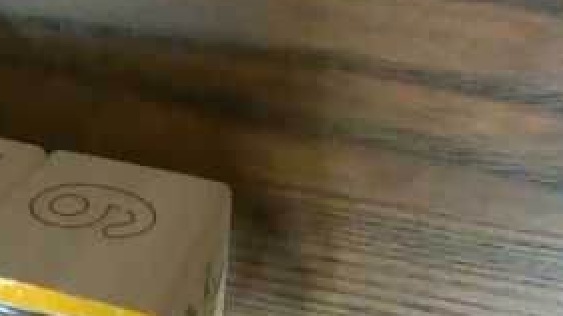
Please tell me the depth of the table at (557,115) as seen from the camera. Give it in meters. 0.082 m
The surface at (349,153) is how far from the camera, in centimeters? 9.0 cm
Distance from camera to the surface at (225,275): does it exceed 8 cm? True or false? True
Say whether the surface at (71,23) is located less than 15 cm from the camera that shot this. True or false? True
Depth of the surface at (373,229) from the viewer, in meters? 0.095 m
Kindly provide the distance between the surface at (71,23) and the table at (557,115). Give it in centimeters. 6.5 cm
